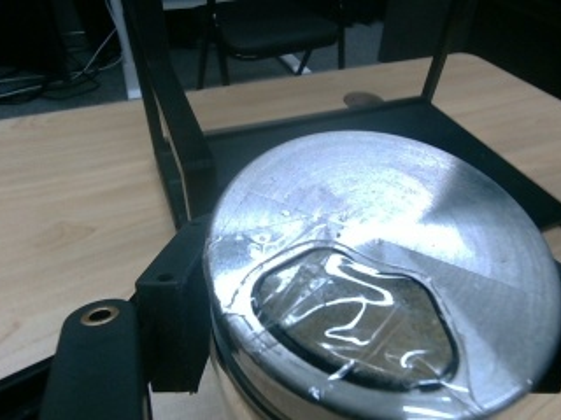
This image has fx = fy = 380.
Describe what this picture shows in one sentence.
A round, shiny metal object with clear film over a dark patch on its top is seen close up between black gripper parts, with a light wooden table, a black frame and a chair behind it.

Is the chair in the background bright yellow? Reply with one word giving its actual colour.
Black

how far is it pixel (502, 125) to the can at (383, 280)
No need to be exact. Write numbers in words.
thirty-five centimetres

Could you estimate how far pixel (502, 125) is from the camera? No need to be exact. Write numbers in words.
thirty-five centimetres

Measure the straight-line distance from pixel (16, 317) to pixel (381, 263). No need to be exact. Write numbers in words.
nineteen centimetres

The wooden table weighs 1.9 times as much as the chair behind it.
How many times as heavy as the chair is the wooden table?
The wooden table is 1.9 times as heavy as the chair.

